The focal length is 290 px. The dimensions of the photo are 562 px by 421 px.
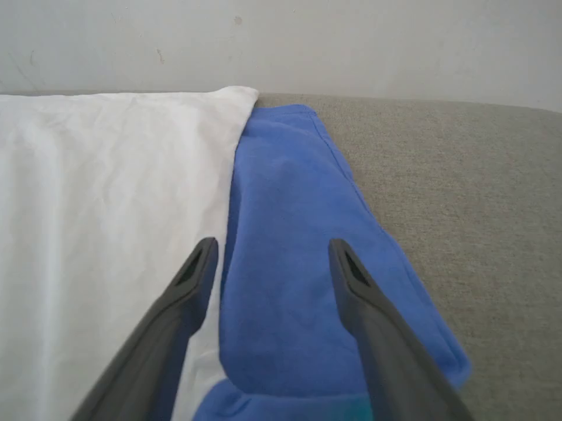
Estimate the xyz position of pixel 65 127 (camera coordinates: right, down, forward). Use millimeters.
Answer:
(-182, -70, 235)

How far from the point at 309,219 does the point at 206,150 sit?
3.67 inches

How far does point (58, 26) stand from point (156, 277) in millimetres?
486

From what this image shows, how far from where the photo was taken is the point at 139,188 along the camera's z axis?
0.587ft

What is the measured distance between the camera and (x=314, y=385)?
0.11 metres

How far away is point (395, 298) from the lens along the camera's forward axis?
0.413ft

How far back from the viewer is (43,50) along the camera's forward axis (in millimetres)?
432

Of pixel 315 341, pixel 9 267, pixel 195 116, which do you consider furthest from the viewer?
pixel 195 116

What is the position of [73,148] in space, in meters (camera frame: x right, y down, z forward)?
(-0.155, -0.046, 0.209)

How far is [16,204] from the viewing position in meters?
0.17

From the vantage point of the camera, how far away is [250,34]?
38.9 centimetres

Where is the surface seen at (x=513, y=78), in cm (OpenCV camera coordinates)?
(31.9, -18.2, 39.3)

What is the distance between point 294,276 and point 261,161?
0.09 metres

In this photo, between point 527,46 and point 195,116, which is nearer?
point 195,116

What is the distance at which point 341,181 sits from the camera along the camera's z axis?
17.9cm

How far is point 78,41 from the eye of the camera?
417mm

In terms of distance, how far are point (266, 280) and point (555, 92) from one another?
0.51 m

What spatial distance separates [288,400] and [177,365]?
41mm

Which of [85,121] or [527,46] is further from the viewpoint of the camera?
[527,46]

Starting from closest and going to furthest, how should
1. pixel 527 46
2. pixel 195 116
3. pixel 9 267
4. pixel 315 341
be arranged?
pixel 315 341, pixel 9 267, pixel 195 116, pixel 527 46

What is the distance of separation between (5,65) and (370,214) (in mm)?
643

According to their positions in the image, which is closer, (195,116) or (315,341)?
(315,341)

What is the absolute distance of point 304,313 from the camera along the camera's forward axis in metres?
0.12
